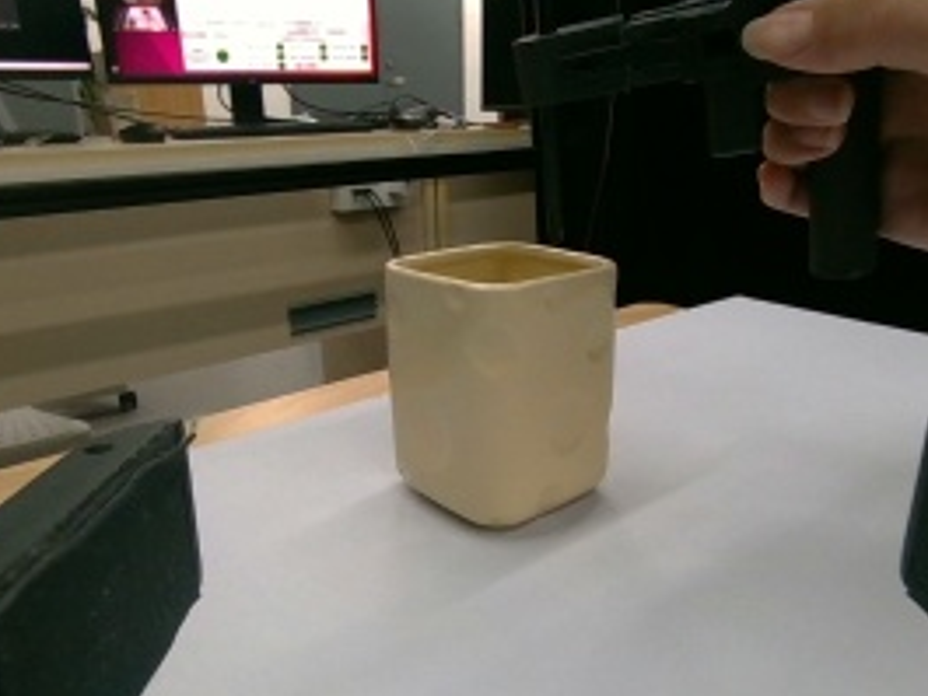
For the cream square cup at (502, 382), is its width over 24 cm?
No.
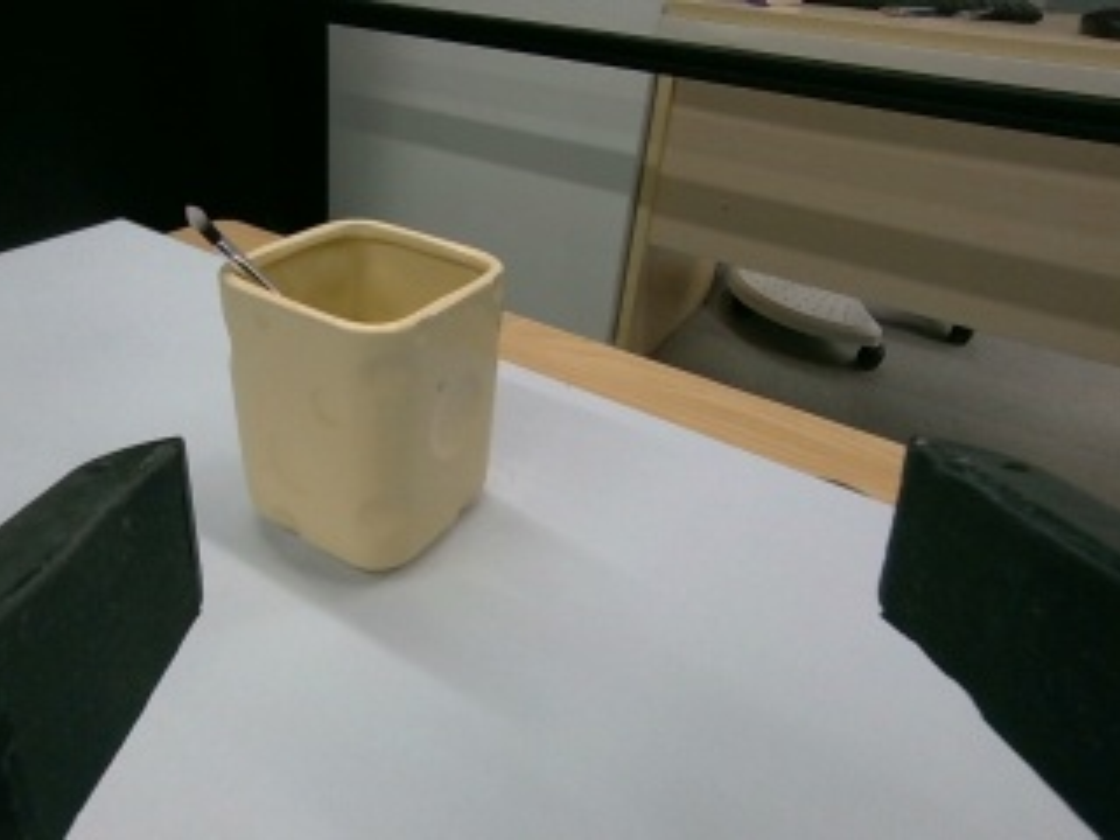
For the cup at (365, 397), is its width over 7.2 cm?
Yes.
